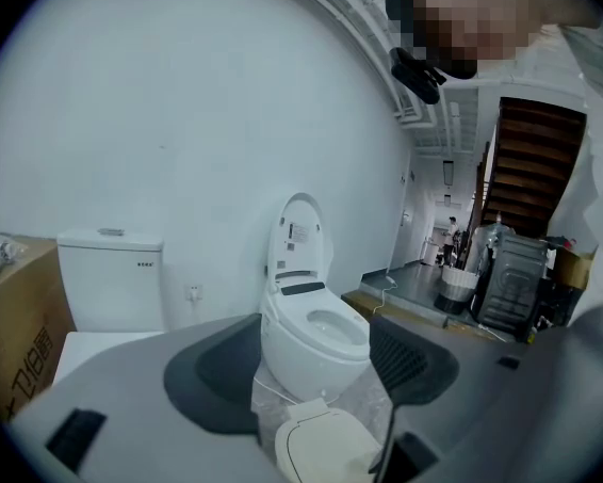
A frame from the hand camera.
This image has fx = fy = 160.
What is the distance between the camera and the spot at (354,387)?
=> Seen from the camera, the spot at (354,387) lies at a depth of 71.5 centimetres.
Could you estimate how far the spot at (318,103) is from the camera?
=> The spot at (318,103) lies at roughly 86.4 centimetres from the camera.
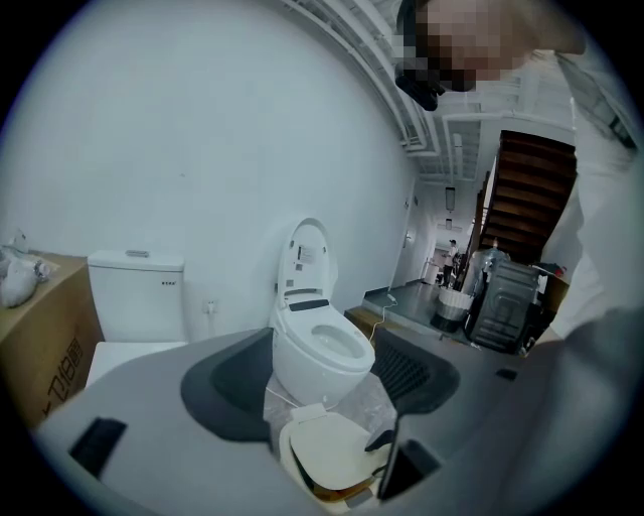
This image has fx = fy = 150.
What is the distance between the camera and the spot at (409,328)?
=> Seen from the camera, the spot at (409,328) lies at a depth of 142.2 centimetres.
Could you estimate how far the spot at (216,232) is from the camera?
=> The spot at (216,232) lies at roughly 61.5 centimetres from the camera.
